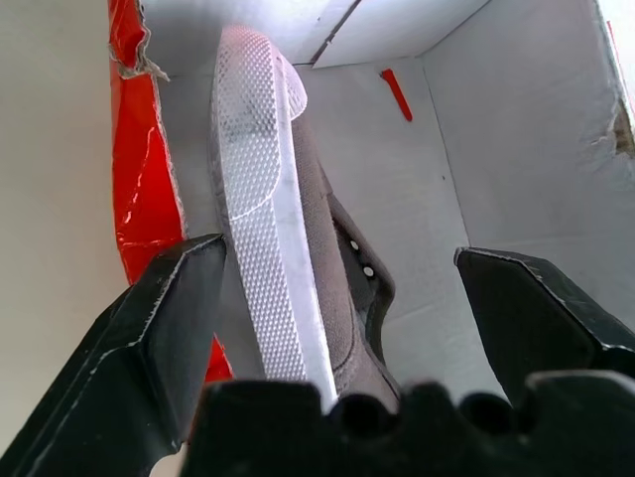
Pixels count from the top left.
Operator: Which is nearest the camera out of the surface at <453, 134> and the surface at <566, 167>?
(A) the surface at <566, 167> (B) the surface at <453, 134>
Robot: (A)
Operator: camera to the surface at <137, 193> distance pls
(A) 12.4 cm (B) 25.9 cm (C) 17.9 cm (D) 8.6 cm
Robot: (D)
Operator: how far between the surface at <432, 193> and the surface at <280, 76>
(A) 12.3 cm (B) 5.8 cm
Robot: (A)
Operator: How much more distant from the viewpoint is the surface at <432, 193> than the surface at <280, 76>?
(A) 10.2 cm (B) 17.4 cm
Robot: (A)
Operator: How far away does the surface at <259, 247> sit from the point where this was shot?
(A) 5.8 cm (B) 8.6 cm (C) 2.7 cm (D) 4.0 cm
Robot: (B)
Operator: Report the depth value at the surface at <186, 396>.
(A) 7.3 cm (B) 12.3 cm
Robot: (A)
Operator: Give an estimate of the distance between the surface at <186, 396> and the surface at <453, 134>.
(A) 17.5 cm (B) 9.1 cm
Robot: (A)
